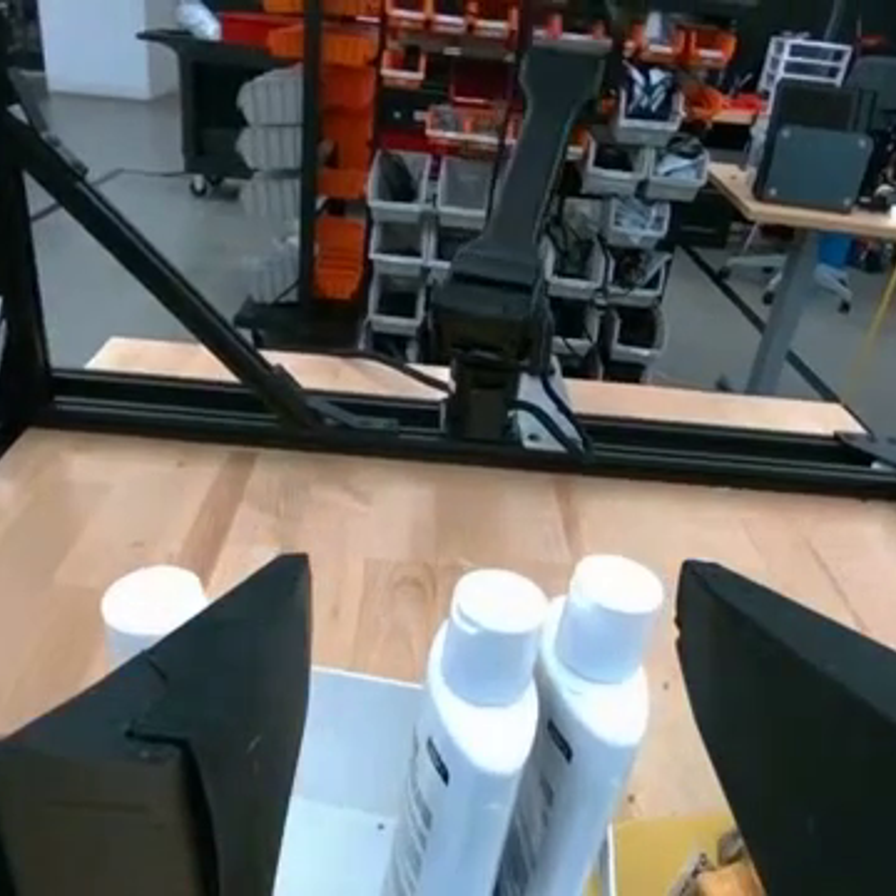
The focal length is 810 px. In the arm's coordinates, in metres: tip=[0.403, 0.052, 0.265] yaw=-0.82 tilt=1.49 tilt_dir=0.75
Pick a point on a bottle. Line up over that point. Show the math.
Bottle: at (481, 705)
Going straight down, the gripper lands: below the picture
Gap right in the picture ≈ 0.011 m
Gap up in the picture ≈ 0.087 m
Picture right, in the arm's axes = (cos(yaw), sin(yaw)) = (cos(-0.82), sin(-0.82)) = (0.682, -0.731)
Picture up, in the arm's axes = (-sin(yaw), cos(yaw)) = (0.731, 0.682)
Move = gap right * picture right + gap up * picture up = 0.011 * (0.682, -0.731) + 0.087 * (0.731, 0.682) = (0.071, 0.051) m
Goal = tip + move = (0.403, 0.052) + (0.071, 0.051) = (0.474, 0.103) m
Length of the move = sqrt(0.071^2 + 0.051^2) = 0.087 m
Lined up before the move (within 0.02 m)? 0.087 >= 0.02, so no
